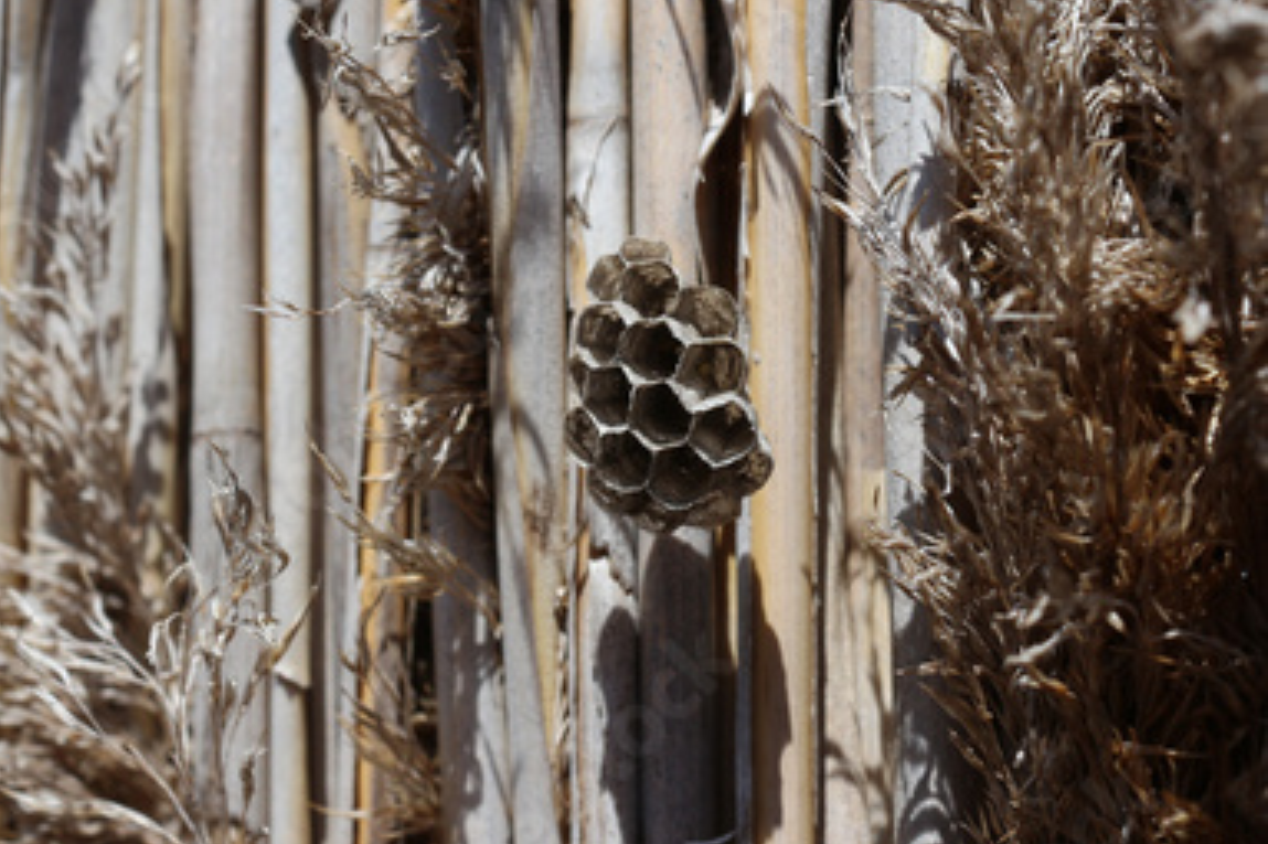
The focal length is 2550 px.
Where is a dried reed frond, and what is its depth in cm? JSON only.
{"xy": [425, 282], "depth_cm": 25.5}
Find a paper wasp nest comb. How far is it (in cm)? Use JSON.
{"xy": [663, 395], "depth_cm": 23.0}
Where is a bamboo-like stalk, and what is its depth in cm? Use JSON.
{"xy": [862, 580], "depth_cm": 24.3}
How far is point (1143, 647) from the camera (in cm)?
21.7
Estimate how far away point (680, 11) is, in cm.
25.1
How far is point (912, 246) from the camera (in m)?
0.23
